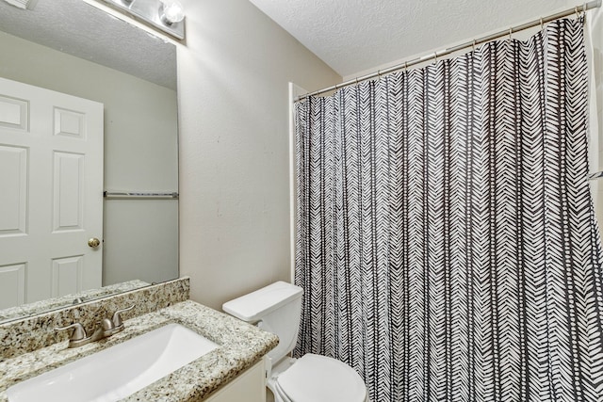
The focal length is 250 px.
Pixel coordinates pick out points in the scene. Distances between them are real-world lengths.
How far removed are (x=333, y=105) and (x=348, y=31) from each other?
20.0 inches

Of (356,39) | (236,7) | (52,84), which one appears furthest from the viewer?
(356,39)

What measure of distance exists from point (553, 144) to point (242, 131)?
1362mm

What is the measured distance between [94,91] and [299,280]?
56.9 inches

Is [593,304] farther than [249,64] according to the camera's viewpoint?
No

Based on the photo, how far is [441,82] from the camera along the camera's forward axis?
122 cm

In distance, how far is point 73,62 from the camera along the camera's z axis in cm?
86

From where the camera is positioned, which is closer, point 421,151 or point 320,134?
point 421,151

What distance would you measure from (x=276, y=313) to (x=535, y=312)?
44.0 inches

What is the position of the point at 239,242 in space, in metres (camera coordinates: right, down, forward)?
(-0.33, 0.22, 1.37)

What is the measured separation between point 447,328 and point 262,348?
3.11 ft

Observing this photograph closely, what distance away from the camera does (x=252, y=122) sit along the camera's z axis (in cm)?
145

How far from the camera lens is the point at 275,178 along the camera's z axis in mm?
1612

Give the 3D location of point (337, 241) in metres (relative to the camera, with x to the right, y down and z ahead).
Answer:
(0.23, 0.25, 1.58)

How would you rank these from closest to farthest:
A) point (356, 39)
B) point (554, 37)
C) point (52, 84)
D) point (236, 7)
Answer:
point (52, 84), point (554, 37), point (236, 7), point (356, 39)

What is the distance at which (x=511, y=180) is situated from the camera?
41.9 inches

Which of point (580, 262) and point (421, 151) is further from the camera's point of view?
point (421, 151)

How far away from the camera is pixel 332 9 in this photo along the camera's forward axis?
4.75ft

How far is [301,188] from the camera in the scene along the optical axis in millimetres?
1731

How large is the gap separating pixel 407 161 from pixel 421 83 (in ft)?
1.28

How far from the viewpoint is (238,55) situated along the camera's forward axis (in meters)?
1.37

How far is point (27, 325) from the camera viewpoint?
743 mm

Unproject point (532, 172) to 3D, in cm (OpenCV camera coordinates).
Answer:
(93, -11, 102)
